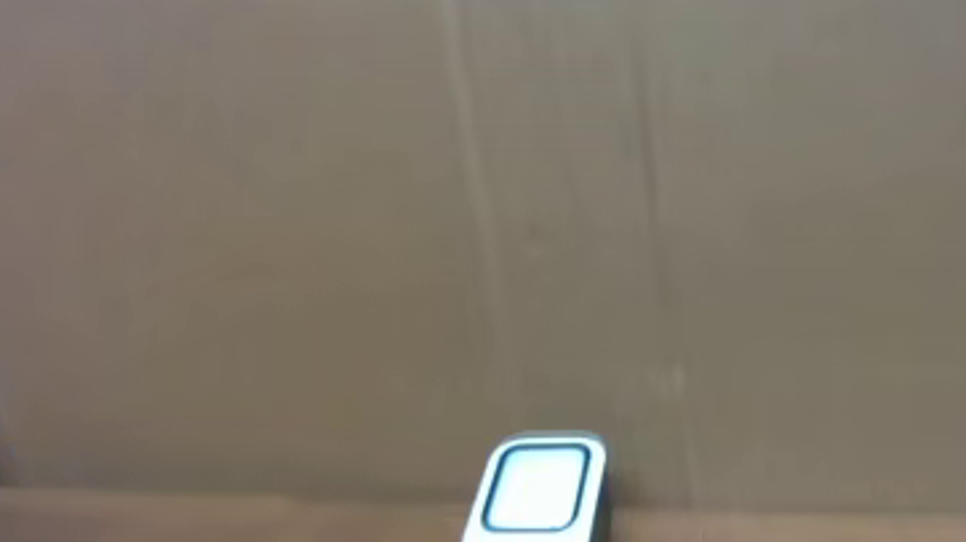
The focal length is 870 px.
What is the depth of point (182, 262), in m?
0.795
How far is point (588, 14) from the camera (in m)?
0.598
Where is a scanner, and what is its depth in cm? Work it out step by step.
Position in the image: (540, 529)
Edge pixels: (465, 531), (607, 531)
Size in pixels = 607 - 465 = 142 px
Physical size: about 9.8 cm
Depth = focal length * physical size / size in pixels = 870 * 9.8 / 142 = 60.0 cm
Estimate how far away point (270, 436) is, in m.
0.838
